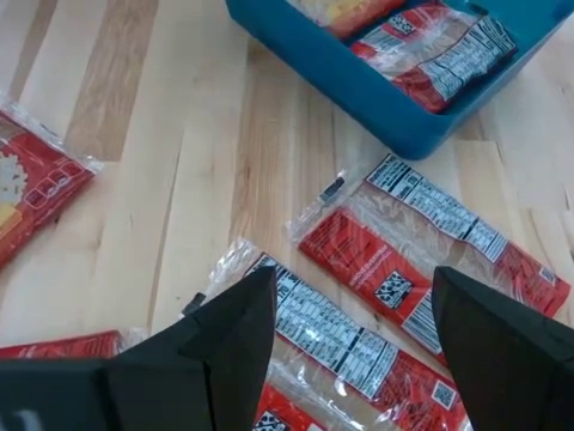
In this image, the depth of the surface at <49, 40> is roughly 37.0 centimeters.
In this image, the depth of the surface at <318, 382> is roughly 21.8 centimeters.
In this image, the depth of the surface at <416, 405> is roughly 21.5 centimeters.
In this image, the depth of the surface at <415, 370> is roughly 22.3 centimeters.
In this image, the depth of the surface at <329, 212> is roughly 27.7 centimeters.
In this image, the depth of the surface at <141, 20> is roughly 38.3 centimeters.
